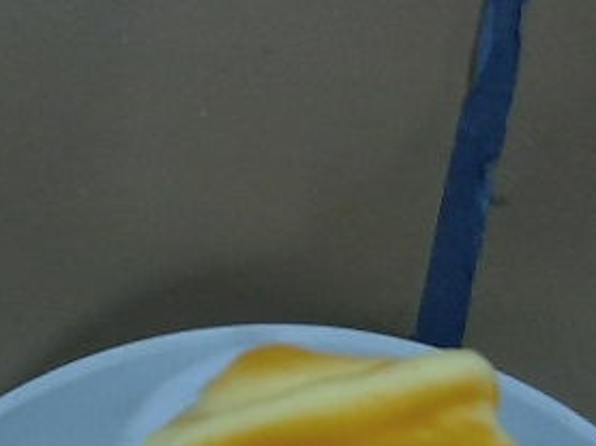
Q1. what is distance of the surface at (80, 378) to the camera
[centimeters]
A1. Roughly 18.0 centimeters from the viewpoint.

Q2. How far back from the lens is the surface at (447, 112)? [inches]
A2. Maybe 8.4 inches.

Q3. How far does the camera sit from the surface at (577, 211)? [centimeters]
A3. That's 21.3 centimeters.

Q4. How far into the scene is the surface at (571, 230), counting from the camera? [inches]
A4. I'd estimate 8.4 inches.

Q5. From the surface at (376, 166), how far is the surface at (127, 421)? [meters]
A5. 0.073 meters or so.

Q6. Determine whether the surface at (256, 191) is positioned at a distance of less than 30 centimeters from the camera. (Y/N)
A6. Y

